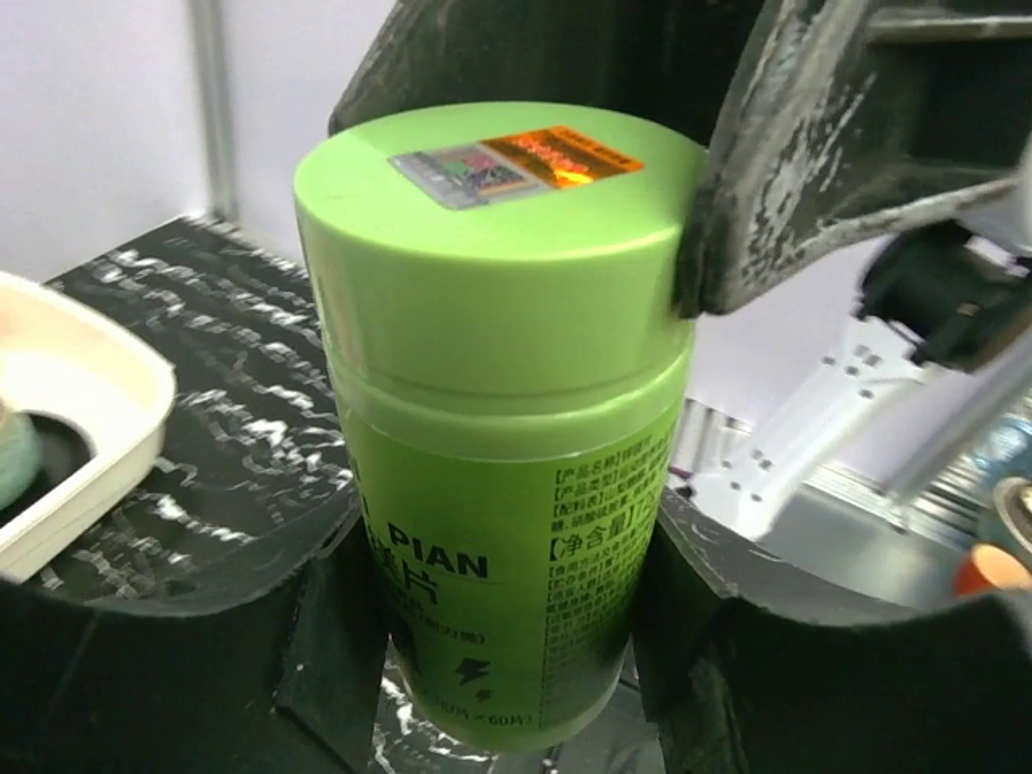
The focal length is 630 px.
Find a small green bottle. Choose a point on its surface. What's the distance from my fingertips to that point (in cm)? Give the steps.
Where the fingertips would meet: at (510, 474), depth ~ 14.9 cm
Small green bottle: at (489, 241), depth ~ 6.2 cm
Forward = object depth - fingertip depth = 6.2 - 14.9 = -8.7 cm
Right of the fingertips ~ -0.1 cm
Down from the fingertips ~ -3.4 cm
Straight-line distance = sqrt(forward**2 + right**2 + down**2) = sqrt((-8.7)**2 + (-0.1)**2 + (-3.4)**2) = 9.3 cm
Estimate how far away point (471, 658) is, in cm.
10.1
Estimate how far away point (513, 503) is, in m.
0.079
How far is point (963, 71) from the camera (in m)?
0.082
